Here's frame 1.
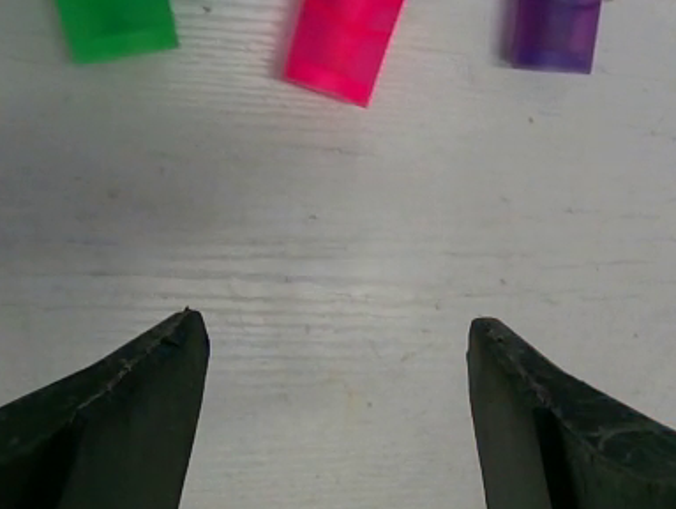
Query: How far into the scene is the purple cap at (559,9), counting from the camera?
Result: Depth: 7.7 inches.
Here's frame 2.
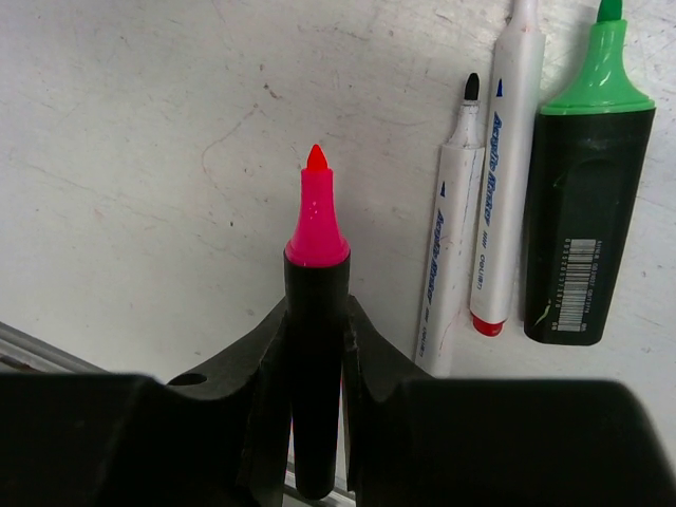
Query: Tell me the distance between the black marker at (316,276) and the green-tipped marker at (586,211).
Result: Looks like 3.1 inches.
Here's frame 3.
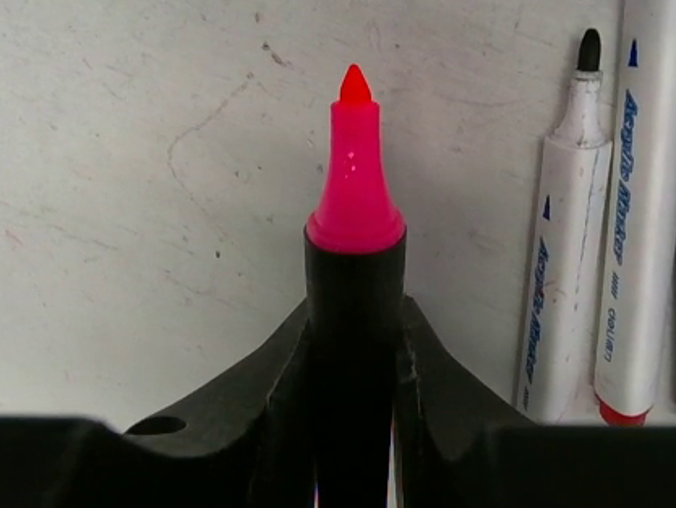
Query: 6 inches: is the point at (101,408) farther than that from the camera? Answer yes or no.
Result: yes
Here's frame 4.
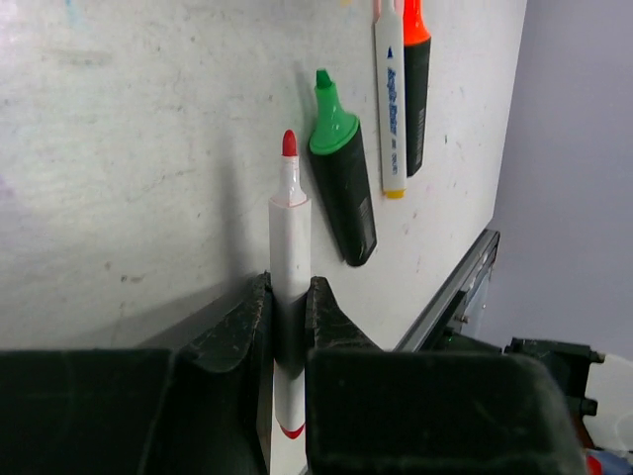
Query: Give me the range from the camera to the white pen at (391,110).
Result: That's 7.8 inches.
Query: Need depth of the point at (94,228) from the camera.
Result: Estimated at 3.6 inches.
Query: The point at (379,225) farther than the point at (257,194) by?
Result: My estimate is 3.7 inches.
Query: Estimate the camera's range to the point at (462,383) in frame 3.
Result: The camera is 3.7 inches from the point at (462,383) in frame 3.
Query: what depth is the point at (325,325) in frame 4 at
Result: It's 3.7 inches away.
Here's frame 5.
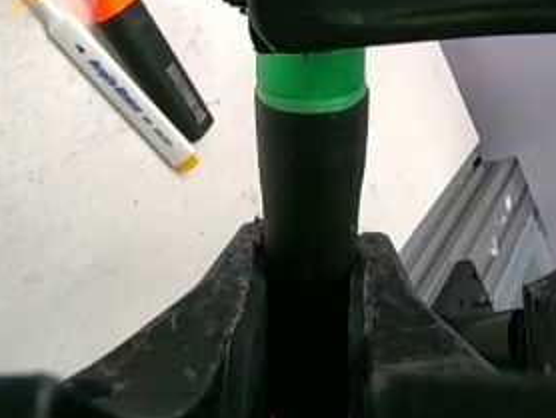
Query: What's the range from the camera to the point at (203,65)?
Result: 16.8 inches or so.
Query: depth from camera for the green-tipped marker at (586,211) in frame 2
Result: 4.5 inches or so.
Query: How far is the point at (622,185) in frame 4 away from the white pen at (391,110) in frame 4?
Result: Roughly 19.1 inches in a straight line.
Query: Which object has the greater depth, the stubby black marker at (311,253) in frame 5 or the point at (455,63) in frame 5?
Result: The point at (455,63) in frame 5 is farther.
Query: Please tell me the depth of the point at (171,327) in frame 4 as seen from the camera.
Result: Somewhere near 4.7 inches.
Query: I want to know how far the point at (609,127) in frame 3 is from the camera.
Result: That's 4.7 inches.
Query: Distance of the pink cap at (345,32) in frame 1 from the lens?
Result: It's about 7.1 inches away.
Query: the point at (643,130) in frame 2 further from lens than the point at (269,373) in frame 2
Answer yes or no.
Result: yes
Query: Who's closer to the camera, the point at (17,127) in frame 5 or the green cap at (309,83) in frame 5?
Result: The green cap at (309,83) in frame 5 is closer.
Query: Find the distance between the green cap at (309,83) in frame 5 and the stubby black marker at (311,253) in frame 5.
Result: It comes to 1.1 inches.
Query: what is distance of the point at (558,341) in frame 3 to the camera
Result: 5.1 inches or so.
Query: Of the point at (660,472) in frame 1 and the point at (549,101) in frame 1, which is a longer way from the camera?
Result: I'd go with the point at (549,101) in frame 1.
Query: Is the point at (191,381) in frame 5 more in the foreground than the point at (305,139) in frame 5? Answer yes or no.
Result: yes
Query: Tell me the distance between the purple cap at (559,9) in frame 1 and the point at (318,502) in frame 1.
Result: Around 7.0 inches, point to point.
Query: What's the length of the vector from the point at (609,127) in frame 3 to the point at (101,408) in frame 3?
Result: Close to 6.3 inches.
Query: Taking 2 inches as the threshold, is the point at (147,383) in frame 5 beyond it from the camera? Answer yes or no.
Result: yes
